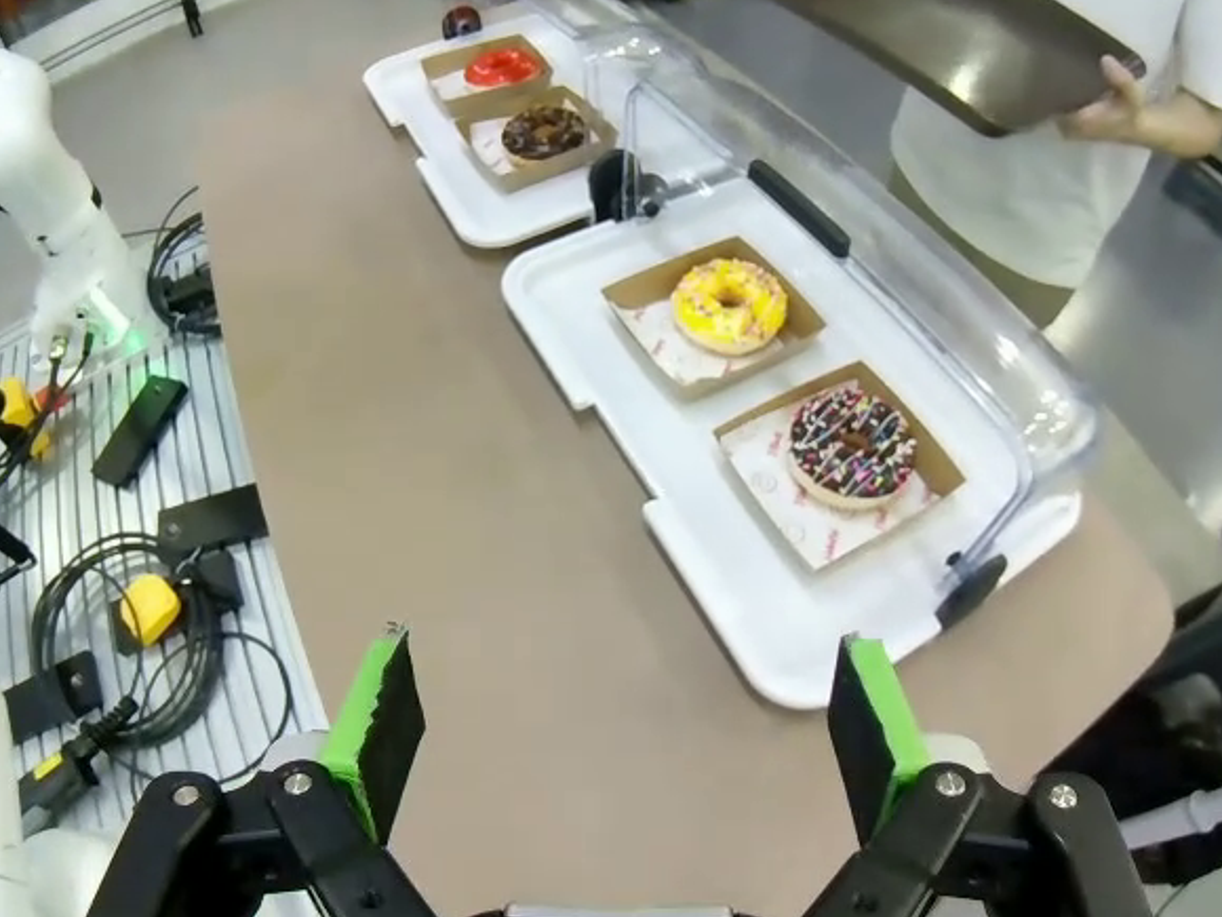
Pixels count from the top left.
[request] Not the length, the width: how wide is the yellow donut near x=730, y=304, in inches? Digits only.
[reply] 3.6
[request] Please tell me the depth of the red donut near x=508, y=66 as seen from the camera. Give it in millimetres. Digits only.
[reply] 865
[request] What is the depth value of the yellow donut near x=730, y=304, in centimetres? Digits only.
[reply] 63.7
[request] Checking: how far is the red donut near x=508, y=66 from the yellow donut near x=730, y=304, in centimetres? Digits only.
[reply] 46.6
